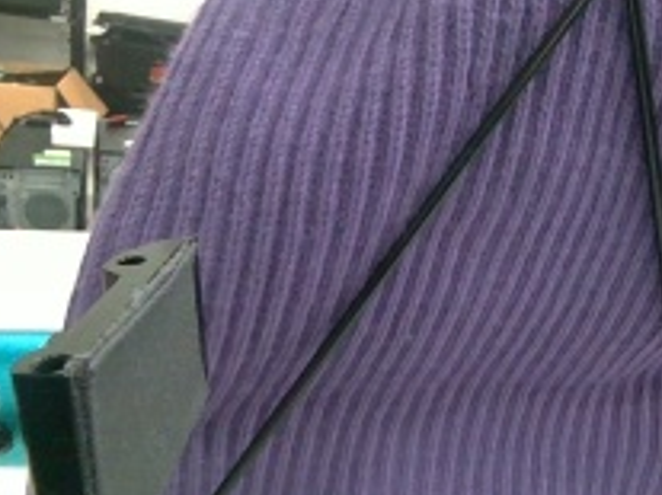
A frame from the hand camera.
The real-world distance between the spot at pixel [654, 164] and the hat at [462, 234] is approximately 55 mm.
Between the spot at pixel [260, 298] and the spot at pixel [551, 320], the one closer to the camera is the spot at pixel [260, 298].
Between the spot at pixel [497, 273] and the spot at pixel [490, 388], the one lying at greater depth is the spot at pixel [490, 388].
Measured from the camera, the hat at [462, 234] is 174 mm away.
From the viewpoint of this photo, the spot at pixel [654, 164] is 178 mm away.
